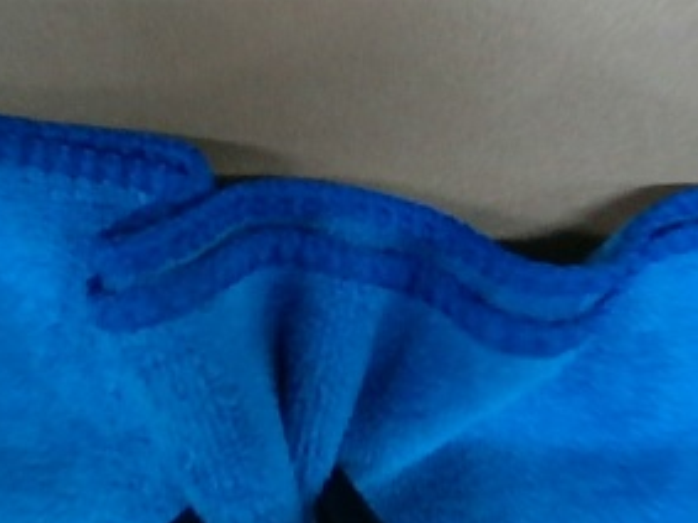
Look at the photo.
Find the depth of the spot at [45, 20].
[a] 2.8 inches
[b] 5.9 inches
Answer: b
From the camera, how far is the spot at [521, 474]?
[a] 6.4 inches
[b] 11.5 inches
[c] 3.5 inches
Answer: a
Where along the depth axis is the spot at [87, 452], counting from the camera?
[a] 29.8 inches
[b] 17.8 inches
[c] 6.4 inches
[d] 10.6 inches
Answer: c
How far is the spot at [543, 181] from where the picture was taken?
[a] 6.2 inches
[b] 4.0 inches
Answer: a
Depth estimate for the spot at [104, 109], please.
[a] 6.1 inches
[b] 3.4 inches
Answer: a
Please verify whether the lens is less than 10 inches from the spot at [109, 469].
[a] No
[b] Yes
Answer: b
